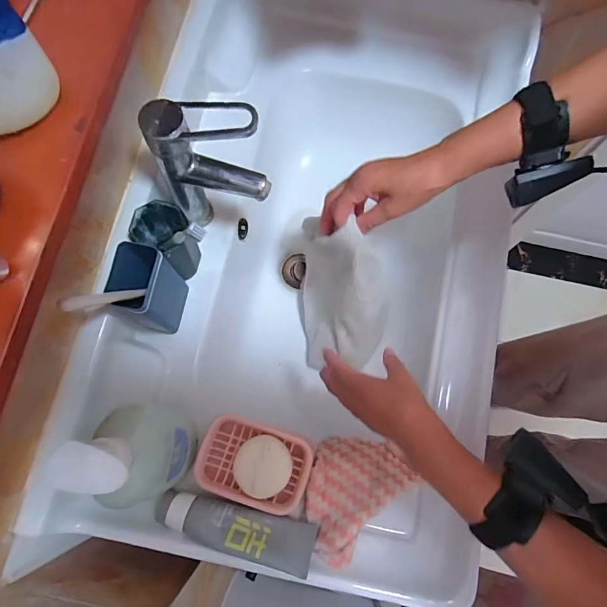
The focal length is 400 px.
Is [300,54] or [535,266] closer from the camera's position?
[300,54]

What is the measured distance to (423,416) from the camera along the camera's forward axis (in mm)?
365

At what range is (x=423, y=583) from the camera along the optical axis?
1.289 feet

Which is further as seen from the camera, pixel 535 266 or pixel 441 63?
pixel 535 266

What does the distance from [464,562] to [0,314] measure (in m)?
0.475

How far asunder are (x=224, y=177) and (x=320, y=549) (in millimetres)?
415

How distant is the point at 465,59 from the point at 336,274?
39.9 centimetres

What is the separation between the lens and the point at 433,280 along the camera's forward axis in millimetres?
615

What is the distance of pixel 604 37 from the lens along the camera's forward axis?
0.623 metres

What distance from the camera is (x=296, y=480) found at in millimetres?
430

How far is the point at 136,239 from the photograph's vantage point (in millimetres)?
455

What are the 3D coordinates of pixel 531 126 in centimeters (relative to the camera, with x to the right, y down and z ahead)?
(20.0, -15.2, 35.9)

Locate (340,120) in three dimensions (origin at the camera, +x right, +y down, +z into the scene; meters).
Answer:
(0.058, -0.277, 0.640)

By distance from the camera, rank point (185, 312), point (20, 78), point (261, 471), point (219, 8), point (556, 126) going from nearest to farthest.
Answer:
point (20, 78) < point (556, 126) < point (261, 471) < point (185, 312) < point (219, 8)

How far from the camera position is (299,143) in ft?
2.109

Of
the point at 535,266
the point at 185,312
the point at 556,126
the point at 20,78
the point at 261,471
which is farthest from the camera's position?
the point at 535,266

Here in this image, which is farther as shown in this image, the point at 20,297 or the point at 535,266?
the point at 535,266

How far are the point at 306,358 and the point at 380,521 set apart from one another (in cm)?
25.0

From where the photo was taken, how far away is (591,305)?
4.082 feet

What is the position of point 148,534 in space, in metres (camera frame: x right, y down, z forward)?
(-0.163, 0.246, 0.400)

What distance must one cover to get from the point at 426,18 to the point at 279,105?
25.0cm

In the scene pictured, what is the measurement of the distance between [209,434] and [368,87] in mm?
546

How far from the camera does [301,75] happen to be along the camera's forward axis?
2.044 feet
